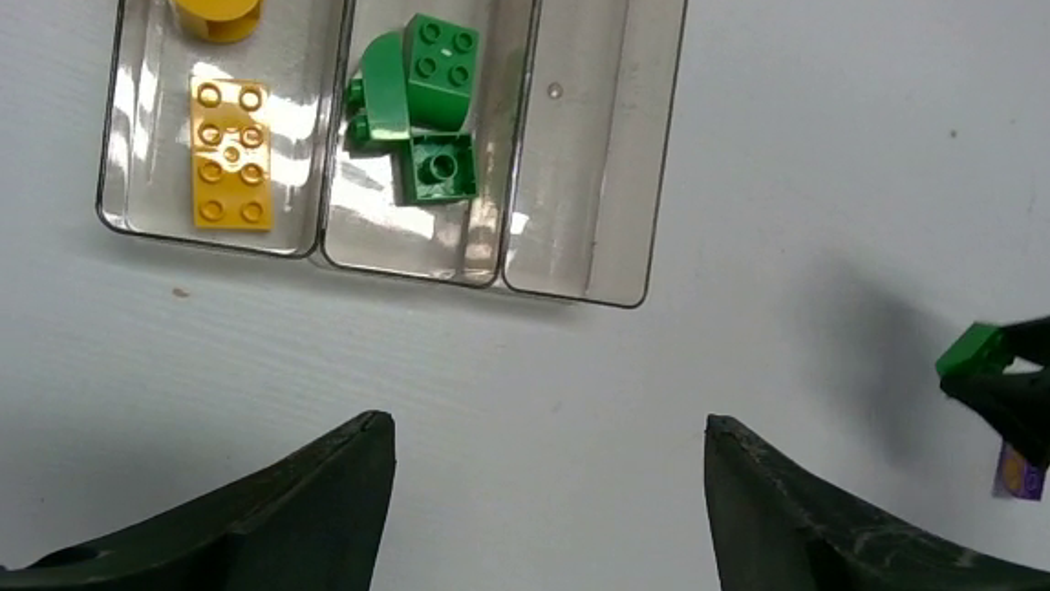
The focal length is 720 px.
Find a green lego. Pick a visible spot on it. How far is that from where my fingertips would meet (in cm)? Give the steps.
Where the fingertips would meet: at (545, 430), depth ≈ 14.9 cm
Green lego: at (441, 48), depth ≈ 34.2 cm
Ahead = object depth − fingertip depth = 34.2 − 14.9 = 19.3 cm
Right of the fingertips ≈ -5.7 cm
Down from the fingertips ≈ -16.0 cm
Straight-line distance = √(ahead² + right² + down²) = √(19.3² + (-5.7)² + (-16.0)²) = 25.7 cm
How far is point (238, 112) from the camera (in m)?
0.31
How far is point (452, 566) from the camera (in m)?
0.40
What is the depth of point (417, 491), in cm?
38.3
